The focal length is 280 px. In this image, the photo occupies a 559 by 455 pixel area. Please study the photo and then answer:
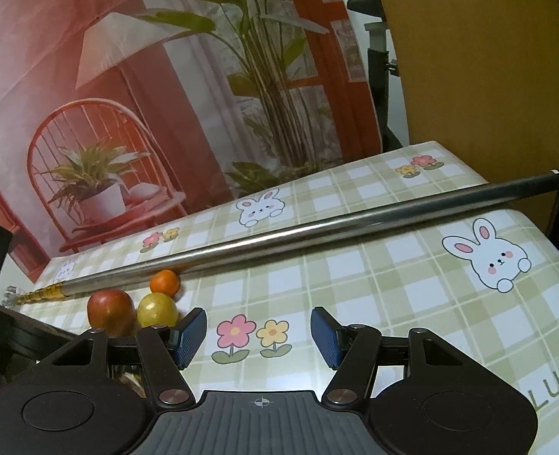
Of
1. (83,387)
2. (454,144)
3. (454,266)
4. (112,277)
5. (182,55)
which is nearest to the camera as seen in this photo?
(83,387)

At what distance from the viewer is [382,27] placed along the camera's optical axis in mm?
636

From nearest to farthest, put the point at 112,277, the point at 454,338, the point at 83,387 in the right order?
the point at 83,387, the point at 454,338, the point at 112,277

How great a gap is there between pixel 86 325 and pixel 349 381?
41.4cm

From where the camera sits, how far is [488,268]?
0.717 ft

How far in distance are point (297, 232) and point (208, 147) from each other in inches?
15.87

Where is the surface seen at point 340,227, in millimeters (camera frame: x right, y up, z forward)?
(65, 1, 302)

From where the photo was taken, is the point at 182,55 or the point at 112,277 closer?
the point at 112,277

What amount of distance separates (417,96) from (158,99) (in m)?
0.512

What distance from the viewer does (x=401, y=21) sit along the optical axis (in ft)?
1.111

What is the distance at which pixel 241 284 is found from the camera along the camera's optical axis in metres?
0.313

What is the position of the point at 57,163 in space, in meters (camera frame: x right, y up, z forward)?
(-0.563, 0.178, 0.560)

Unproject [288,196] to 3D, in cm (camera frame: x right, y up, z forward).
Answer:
(1.4, 4.7, 43.4)

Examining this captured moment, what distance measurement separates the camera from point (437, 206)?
0.923ft

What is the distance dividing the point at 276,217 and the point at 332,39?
1.361 feet

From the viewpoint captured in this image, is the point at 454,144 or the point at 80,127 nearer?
the point at 454,144

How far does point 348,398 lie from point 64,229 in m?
0.899

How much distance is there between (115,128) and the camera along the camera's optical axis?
55.1 cm

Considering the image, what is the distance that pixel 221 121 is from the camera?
0.589 meters

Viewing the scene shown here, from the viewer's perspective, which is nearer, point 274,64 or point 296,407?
point 296,407

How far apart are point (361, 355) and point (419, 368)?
0.019 m

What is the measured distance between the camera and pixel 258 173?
0.670 m

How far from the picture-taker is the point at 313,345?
22.7 centimetres
